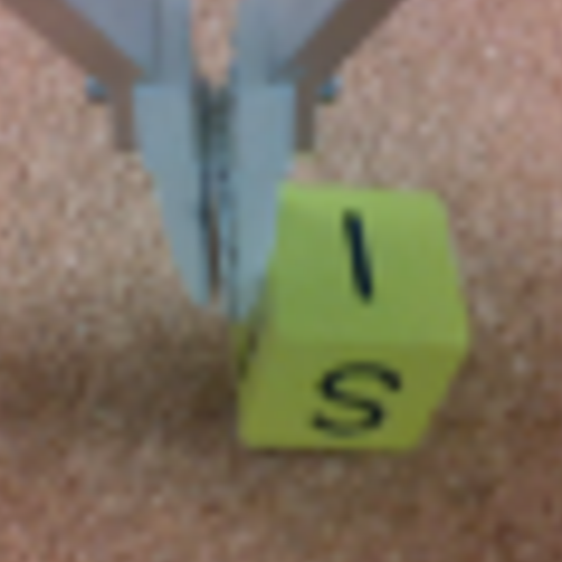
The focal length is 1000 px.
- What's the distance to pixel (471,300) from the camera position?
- ~220 mm
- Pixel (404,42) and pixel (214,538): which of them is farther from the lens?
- pixel (404,42)
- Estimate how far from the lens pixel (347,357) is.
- ~165 mm
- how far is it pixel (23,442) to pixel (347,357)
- ~68 mm
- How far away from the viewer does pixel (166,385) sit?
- ~201 mm
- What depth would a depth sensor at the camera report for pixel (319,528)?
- ~186 mm
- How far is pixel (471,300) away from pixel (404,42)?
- ~87 mm
